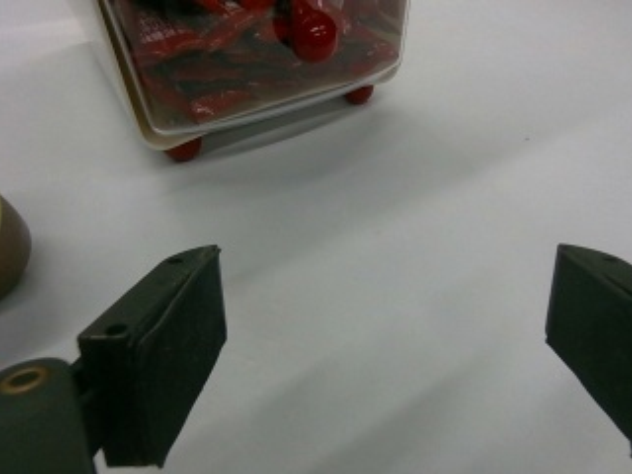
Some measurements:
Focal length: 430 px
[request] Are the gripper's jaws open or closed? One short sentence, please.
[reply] The gripper is open.
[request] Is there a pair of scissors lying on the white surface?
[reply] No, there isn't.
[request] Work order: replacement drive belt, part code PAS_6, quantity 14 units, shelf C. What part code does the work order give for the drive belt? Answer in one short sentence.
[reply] The part code for the drive belt is PAS_6.
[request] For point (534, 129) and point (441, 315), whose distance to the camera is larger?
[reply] point (534, 129)
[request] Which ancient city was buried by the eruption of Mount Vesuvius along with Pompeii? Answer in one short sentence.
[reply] Herculaneum was buried along with Pompeii in AD 79.
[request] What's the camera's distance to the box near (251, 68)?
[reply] 16.2 cm
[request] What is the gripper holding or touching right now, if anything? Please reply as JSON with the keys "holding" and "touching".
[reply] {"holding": null, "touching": null}
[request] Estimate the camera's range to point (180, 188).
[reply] 18.2 cm
